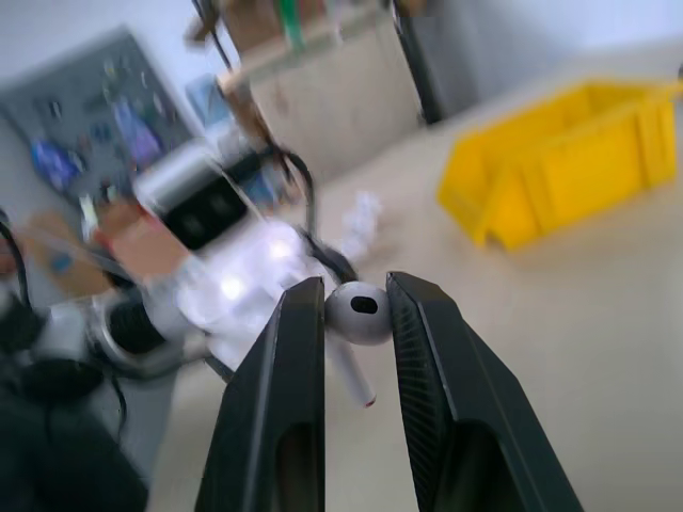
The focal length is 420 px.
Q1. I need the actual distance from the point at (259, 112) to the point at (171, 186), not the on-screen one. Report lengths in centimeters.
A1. 85.7 centimeters

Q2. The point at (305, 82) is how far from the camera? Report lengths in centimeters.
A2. 101.5 centimeters

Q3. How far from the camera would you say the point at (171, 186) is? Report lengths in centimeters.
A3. 21.5 centimeters

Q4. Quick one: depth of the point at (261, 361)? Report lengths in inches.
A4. 2.6 inches

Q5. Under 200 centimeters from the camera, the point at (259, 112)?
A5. yes

